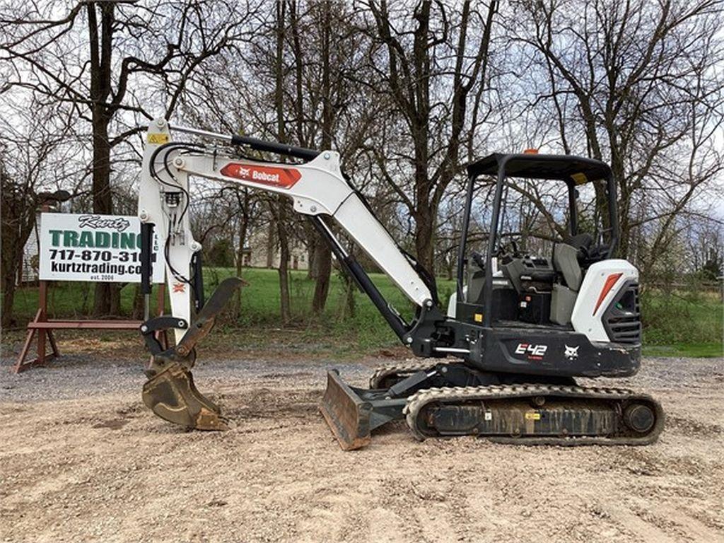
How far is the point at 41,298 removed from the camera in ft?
30.9

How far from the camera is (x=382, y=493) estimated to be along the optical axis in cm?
425

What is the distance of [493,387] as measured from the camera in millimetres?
5523

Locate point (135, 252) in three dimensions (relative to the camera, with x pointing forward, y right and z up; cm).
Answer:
(984, -366, 31)

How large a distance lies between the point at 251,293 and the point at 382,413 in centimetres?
938

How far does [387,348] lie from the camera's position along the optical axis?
11609 mm

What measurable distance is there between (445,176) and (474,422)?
29.6 feet

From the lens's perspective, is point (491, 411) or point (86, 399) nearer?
point (491, 411)

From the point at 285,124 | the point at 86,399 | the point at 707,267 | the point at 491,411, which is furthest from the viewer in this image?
the point at 707,267

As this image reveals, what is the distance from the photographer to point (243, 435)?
5.50 m

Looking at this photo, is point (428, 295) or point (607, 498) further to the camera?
point (428, 295)

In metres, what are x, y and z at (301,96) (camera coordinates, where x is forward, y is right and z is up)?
(12.72, -1.26, 3.65)

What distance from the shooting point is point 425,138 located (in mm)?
13586

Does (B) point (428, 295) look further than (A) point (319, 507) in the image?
Yes

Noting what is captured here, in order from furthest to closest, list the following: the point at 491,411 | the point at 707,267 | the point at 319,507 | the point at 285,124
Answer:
the point at 707,267 → the point at 285,124 → the point at 491,411 → the point at 319,507

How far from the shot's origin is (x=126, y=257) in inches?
386

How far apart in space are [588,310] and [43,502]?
459 cm

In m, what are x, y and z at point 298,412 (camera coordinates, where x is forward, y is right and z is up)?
(6.47, -0.67, -1.50)

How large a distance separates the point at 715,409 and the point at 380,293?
176 inches

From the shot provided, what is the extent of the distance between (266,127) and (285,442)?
8.51 metres

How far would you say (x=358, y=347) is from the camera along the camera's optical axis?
38.3 feet

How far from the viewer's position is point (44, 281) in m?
9.52

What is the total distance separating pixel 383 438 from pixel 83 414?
10.3 ft
